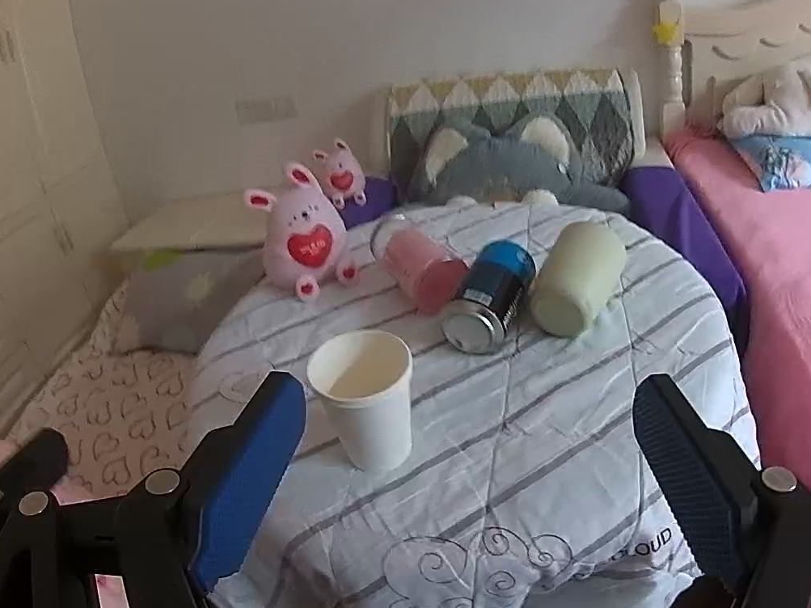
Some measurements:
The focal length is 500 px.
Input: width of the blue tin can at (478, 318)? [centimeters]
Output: 5.8 centimeters
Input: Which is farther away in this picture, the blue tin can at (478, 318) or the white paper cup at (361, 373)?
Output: The blue tin can
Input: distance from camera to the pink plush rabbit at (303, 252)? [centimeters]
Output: 58.2 centimeters
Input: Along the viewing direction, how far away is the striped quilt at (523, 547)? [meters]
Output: 0.285 meters
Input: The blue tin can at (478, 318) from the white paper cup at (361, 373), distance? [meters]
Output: 0.134 meters
